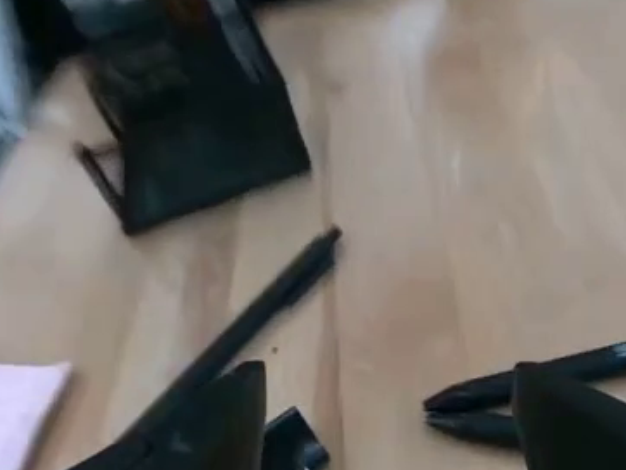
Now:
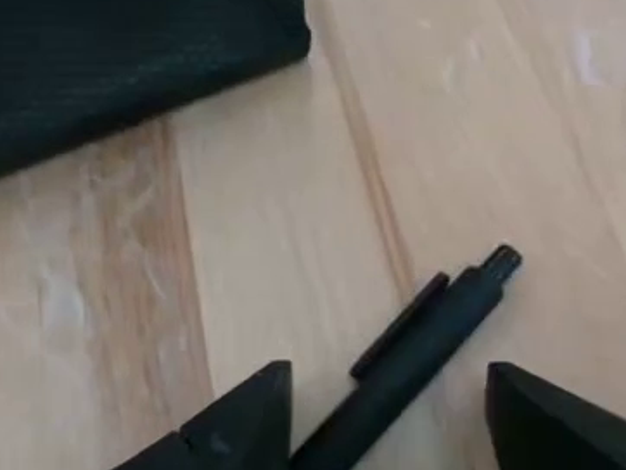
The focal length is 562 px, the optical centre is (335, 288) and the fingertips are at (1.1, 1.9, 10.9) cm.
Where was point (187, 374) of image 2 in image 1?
[219, 300]
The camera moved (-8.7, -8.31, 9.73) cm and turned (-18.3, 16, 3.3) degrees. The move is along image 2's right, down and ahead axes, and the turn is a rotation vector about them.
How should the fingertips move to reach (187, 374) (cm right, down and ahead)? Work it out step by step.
In image 1: (219, 300)
Lens distortion: small
Corrected for the turn = (219, 300) rotated by (18.3, -16, -3.3) degrees = (24, 118)
Disparity in y = 118 - 374 = -256 px
Pixels from centre = 118 - 288 = -170 px
Depth = (focal length · move down - pixels from centre · move ahead) / disparity = (562 · (-8.31) - (-170) · 9.73) / (-256) = (-4670.22 - (-1654.1)) / (-256) = -3016.12 / (-256) = 11.8 cm
Right of the camera = (x - centre x) · depth / focal length = (187 - 335) · 11.8 / 562 = -3.1 cm
Down from the camera = (y - centre y) · depth / focal length = (374 - 288) · 11.8 / 562 = 1.8 cm
Offset = (right, down, depth) - fingertips = (-3.1, 1.8, 11.8) - (1.1, 1.9, 10.9) = (-4.2, -0.1, 0.9) cm
Would the fingertips close on that exact spot? maybe
